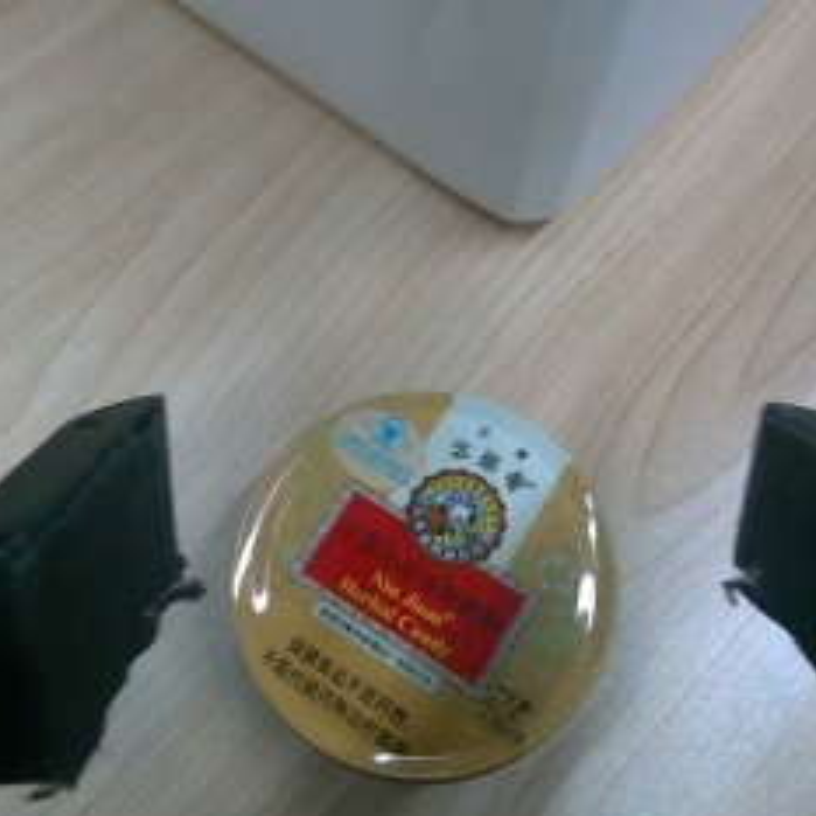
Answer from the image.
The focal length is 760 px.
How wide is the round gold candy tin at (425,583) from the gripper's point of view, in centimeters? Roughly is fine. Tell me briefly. The breadth of the round gold candy tin at (425,583) is about 7 cm.
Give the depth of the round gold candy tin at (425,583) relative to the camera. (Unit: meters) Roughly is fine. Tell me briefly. Looking through the camera, the round gold candy tin at (425,583) is about 0.14 m away.
